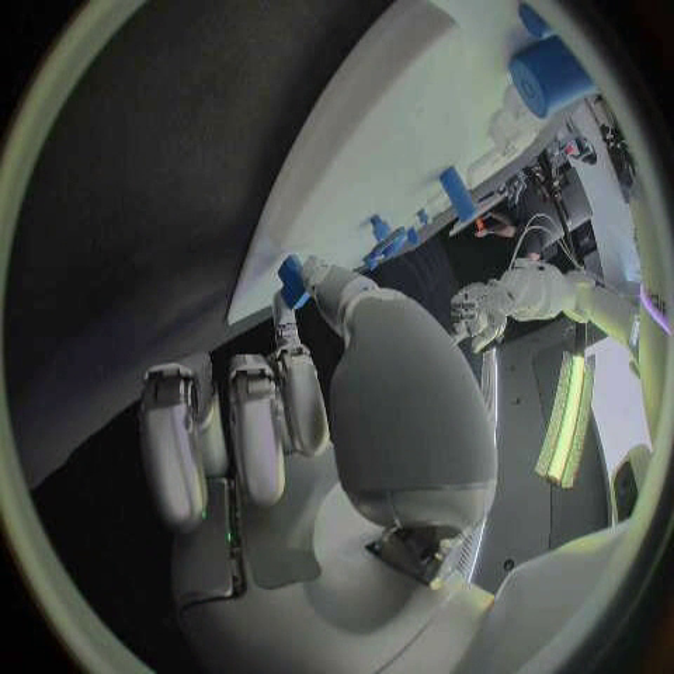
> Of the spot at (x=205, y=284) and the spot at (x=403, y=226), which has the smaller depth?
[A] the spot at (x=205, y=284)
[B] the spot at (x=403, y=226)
A
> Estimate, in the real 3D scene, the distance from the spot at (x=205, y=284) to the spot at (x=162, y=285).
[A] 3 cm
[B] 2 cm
A
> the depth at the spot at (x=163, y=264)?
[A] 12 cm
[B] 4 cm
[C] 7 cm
C
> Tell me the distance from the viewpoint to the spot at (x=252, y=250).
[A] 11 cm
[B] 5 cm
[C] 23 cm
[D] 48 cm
A
